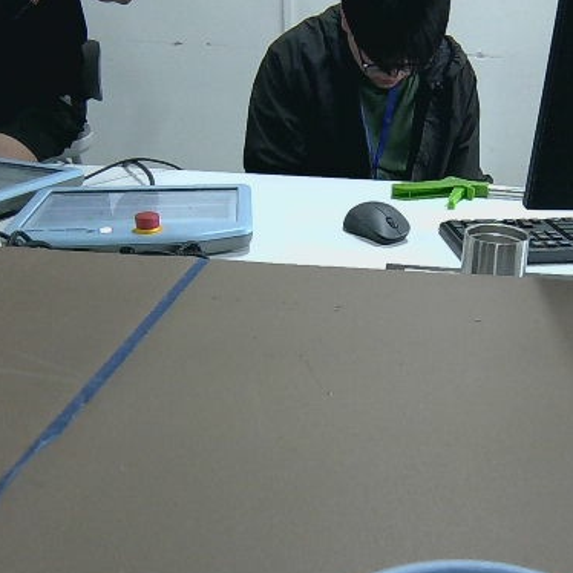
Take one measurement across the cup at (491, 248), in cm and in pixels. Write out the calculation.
True size ≈ 5.5 cm
Endpoints: (464, 247), (528, 251)
Apparent size = sqrt((528 - 464)^2 + (251 - 247)^2) = 64 px
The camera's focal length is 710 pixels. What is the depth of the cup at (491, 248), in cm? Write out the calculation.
Depth = focal length * true size / apparent size = 710 * 5.5 / 64 = 61.0 cm
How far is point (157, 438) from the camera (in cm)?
36.2
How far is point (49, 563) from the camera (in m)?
0.28
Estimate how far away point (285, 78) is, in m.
1.34
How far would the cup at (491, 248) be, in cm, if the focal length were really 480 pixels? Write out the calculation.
Depth = focal length * true size / apparent size = 480 * 5.5 / 64 = 41.2 cm
